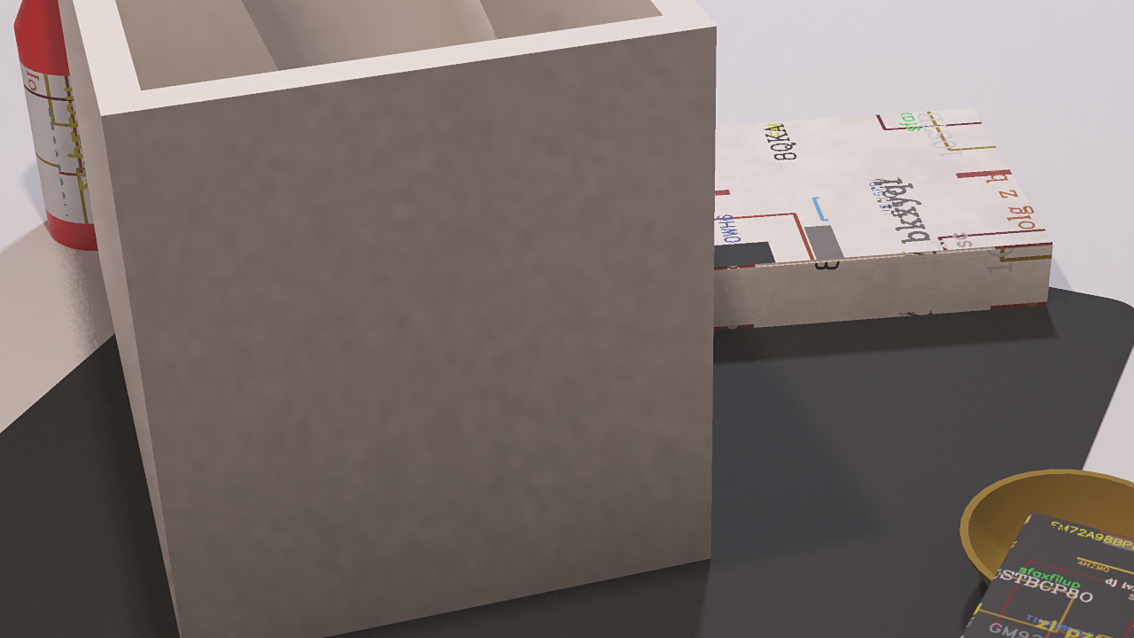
Straight-line distance, the book seen at (870, 221) to the spot at (166, 336): 15.1 in.
Straight-line distance, the spot at (258, 130) to the spot at (968, 457): 13.6 in.
Straight-line distance, the spot at (1131, 5) to the spot at (155, 5): 23.3 in.
Straight-line distance, the spot at (866, 72) to the spot at (910, 309): 10.1 in.
From the lens, the book seen at (870, 221) is about 38.5 in away.
